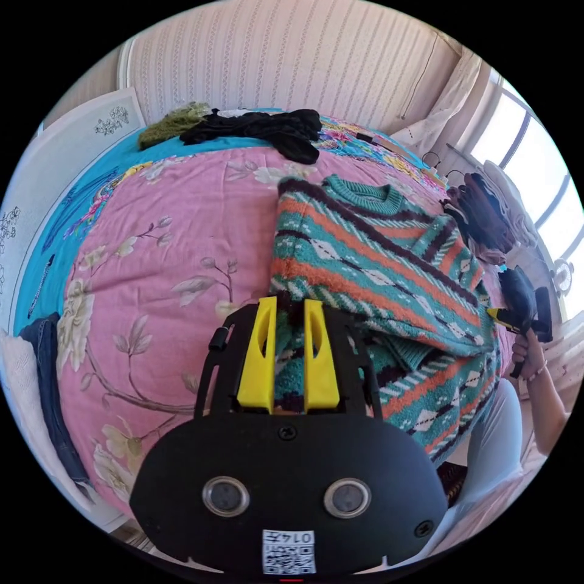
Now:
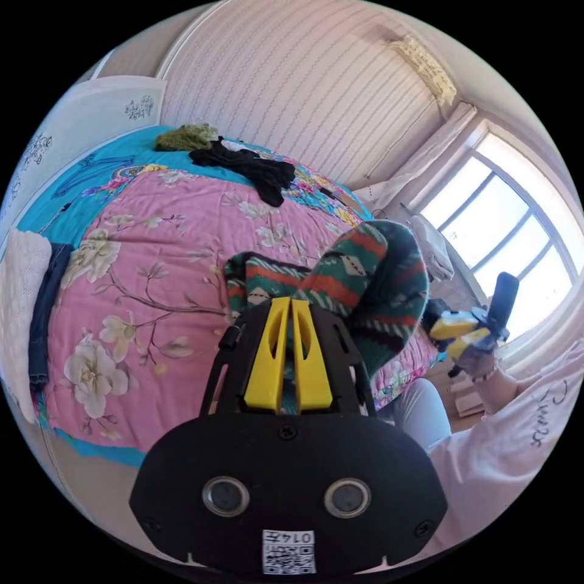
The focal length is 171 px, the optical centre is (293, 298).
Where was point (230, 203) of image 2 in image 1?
[240, 174]
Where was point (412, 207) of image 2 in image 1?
[460, 147]
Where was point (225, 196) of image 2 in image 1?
[231, 167]
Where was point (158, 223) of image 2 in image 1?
[133, 245]
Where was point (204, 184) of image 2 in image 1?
[198, 162]
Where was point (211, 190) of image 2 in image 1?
[208, 166]
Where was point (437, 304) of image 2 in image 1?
[519, 276]
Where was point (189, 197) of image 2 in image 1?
[177, 186]
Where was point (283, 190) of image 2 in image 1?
[312, 142]
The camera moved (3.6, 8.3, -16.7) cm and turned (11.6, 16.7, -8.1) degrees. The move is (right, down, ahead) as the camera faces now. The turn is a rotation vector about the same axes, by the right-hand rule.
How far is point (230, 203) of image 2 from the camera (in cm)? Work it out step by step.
In image 1: (240, 174)
Lens distortion: too large to triangulate
Depth by eye: about 44.0 cm
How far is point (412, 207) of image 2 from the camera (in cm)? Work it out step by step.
In image 1: (460, 147)
Lens distortion: too large to triangulate
Depth by eye: about 150.6 cm
